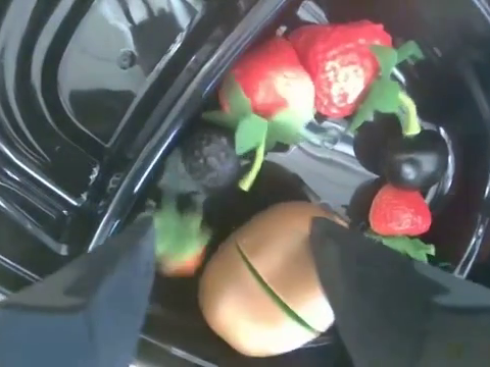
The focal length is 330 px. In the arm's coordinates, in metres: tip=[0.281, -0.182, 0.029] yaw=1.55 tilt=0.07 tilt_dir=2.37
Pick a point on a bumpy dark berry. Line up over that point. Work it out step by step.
Bumpy dark berry: at (207, 158)
Spot straight below the gripper: (225, 211)
Offset right in the image ≈ -0.009 m
Offset up in the image ≈ 0.026 m
Image right, in the arm's axes = (cos(yaw), sin(yaw)) = (cos(1.55), sin(1.55)) = (0.021, 1.000)
Image up, in the arm's axes = (-sin(yaw), cos(yaw)) = (-1.000, 0.021)
Move = offset right × image right + offset up × image up = -0.009 × (0.021, 1.000) + 0.026 × (-1.000, 0.021) = (-0.026, -0.008) m
Goal = tip + move = (0.281, -0.182) + (-0.026, -0.008) = (0.255, -0.190) m
Length of the move = √((-0.026)² + (-0.008)²) = 0.027 m
Lined up to begin with (within 0.02 m)? 0.027 ≥ 0.02, so no
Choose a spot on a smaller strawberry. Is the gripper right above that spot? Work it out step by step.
Smaller strawberry: at (399, 213)
Spot straight below the gripper: (225, 211)
Offset right in the image ≈ 0.069 m
Offset up in the image ≈ 0.000 m
Image right, in the arm's axes = (cos(yaw), sin(yaw)) = (cos(1.55), sin(1.55)) = (0.021, 1.000)
Image up, in the arm's axes = (-sin(yaw), cos(yaw)) = (-1.000, 0.021)
Move = offset right × image right + offset up × image up = 0.069 × (0.021, 1.000) + 0.000 × (-1.000, 0.021) = (0.001, 0.069) m
Goal = tip + move = (0.281, -0.182) + (0.001, 0.069) = (0.282, -0.113) m
Length of the move = √(0.001² + 0.069²) = 0.069 m
Lined up (within 0.02 m)? 0.069 ≥ 0.02, so no
